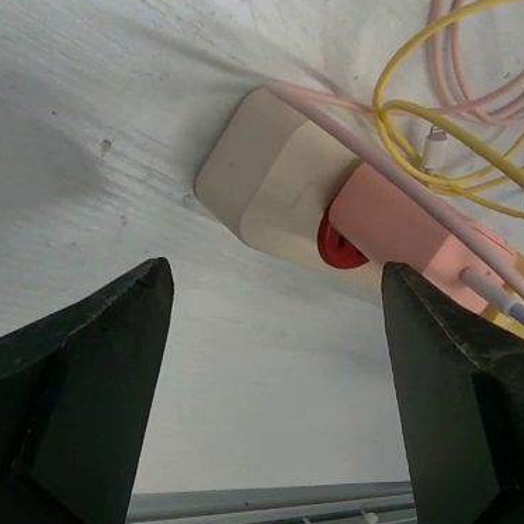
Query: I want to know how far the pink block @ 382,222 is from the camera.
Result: 16.1 centimetres
